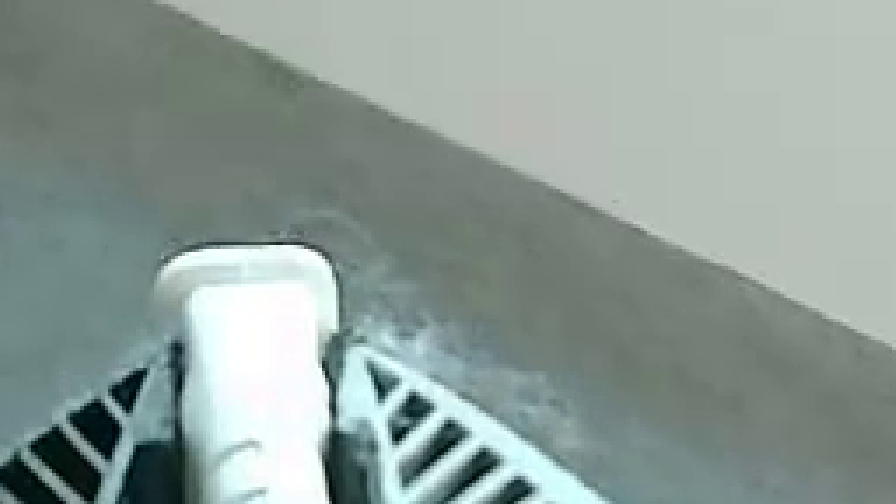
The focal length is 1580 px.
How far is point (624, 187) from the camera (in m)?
0.517
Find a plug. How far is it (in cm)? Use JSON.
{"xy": [246, 330], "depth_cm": 12.5}
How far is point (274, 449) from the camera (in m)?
0.113
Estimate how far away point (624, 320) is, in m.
0.480
